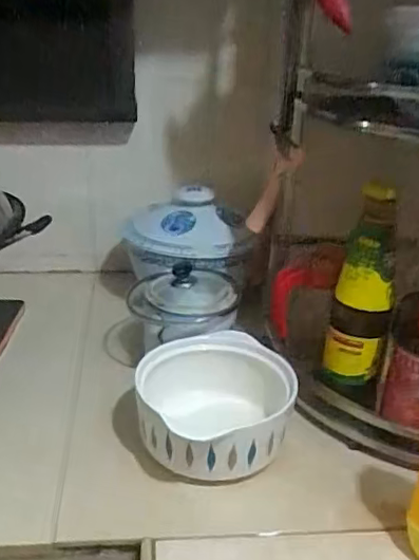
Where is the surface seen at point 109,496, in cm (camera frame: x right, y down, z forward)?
(-10.7, 23.0, 64.2)

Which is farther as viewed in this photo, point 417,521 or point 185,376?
point 185,376

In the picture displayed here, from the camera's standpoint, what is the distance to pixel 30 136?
100.0cm

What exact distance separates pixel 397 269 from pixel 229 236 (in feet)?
1.005

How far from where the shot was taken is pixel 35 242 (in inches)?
41.35

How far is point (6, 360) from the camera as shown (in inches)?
35.65

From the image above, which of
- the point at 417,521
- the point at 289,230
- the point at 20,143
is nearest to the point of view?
the point at 417,521

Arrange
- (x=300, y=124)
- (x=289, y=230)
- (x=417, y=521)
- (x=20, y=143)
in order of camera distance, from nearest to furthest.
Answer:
(x=417, y=521)
(x=300, y=124)
(x=289, y=230)
(x=20, y=143)

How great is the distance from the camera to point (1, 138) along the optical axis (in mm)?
1012

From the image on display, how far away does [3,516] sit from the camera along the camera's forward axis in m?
0.588

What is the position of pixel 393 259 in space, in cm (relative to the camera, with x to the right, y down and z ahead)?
(19.4, -2.2, 65.2)

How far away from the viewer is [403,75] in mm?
556

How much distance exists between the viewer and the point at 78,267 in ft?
3.517

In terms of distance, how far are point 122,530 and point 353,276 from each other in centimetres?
36.0

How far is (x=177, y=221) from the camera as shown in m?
0.912

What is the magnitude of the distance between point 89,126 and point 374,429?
606 mm

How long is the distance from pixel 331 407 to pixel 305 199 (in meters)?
0.271

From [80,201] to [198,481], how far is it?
2.101 feet

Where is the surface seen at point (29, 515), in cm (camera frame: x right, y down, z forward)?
(-17.8, 23.1, 59.1)

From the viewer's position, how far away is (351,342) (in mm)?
701

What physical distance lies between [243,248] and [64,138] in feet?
1.168

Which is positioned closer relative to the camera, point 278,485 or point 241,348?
point 278,485

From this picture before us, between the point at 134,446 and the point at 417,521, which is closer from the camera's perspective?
the point at 417,521
